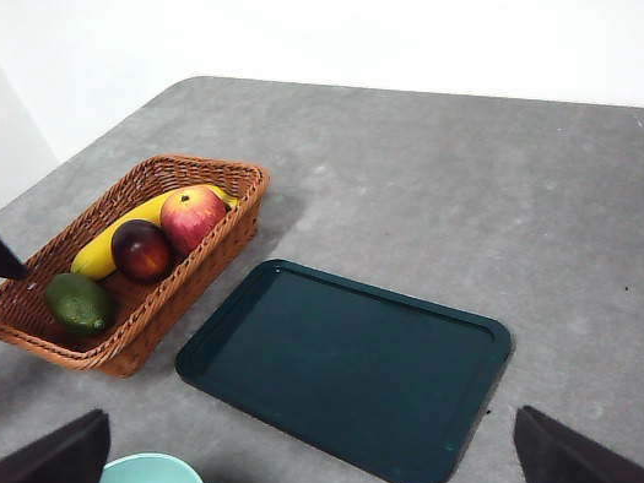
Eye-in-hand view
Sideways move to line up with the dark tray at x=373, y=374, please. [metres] 0.05 metres to the right.
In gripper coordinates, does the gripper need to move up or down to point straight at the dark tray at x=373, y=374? Down.
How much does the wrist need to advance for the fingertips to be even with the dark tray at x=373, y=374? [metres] 0.30 metres.
